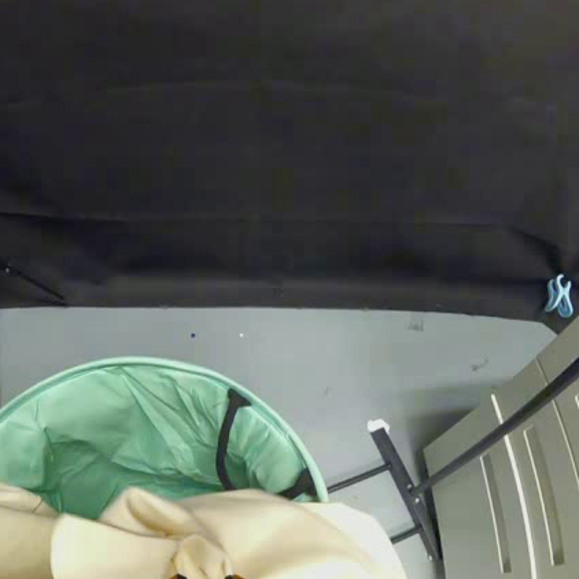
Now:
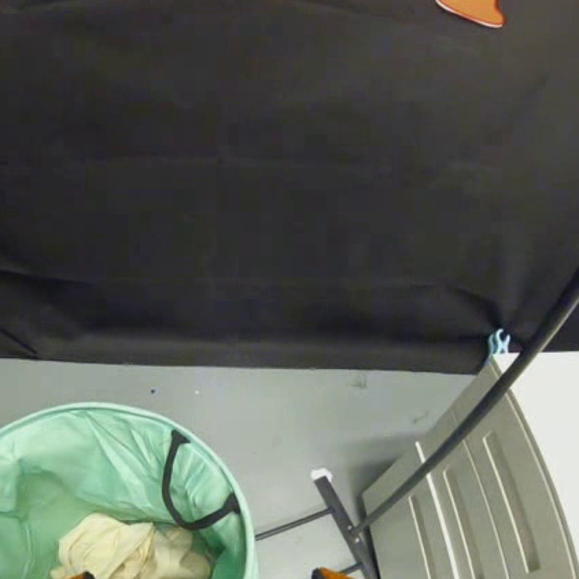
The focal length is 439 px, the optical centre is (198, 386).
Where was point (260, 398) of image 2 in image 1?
[310, 344]
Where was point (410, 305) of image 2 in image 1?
[471, 245]
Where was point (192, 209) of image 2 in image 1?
[234, 135]
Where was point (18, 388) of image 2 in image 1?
[47, 340]
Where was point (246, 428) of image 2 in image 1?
[297, 376]
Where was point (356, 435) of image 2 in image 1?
[414, 383]
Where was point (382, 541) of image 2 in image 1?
[444, 504]
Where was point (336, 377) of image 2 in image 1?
[391, 322]
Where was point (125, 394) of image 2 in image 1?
[164, 341]
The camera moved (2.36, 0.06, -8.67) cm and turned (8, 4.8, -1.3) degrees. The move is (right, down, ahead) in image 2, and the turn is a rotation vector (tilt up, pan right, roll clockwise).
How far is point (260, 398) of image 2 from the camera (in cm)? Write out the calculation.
Match in image 1: (310, 344)
Lens distortion: too large to triangulate
Depth by eye ≈ 118.0 cm
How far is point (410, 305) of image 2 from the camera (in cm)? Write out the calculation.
Match in image 1: (471, 245)
Lens distortion: too large to triangulate
Depth by eye ≈ 96.7 cm
